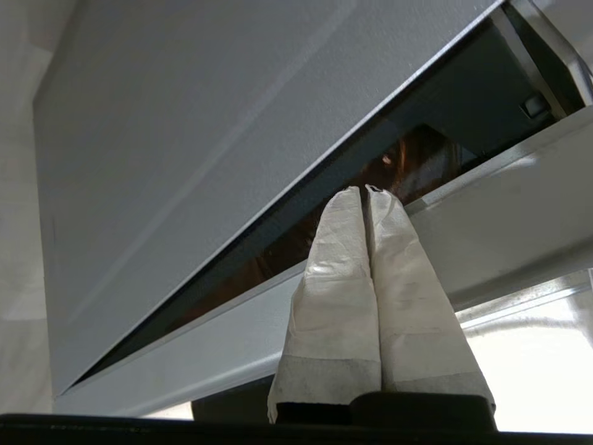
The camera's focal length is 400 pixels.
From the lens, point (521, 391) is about 334 millimeters away.
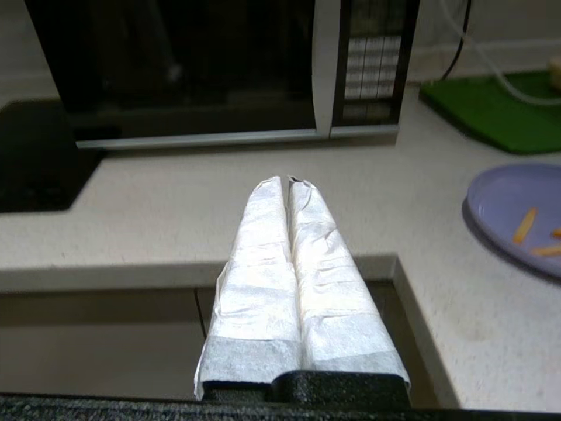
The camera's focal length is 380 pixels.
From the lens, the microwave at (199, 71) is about 502 millimeters away.
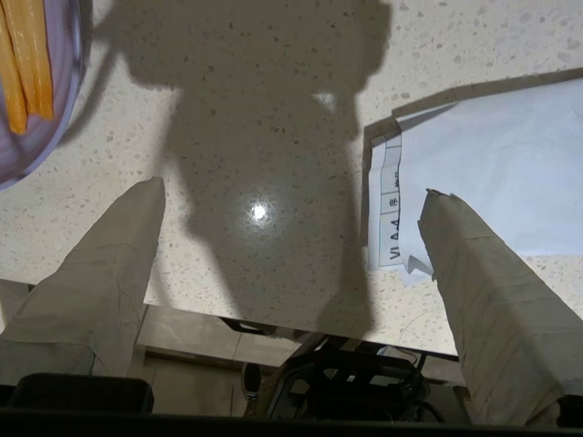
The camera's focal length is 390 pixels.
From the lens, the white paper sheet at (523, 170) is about 225 millimeters away.
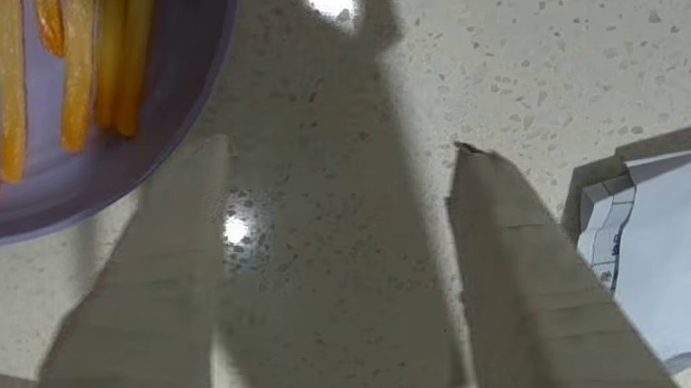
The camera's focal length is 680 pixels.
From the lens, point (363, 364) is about 305 millimeters away.
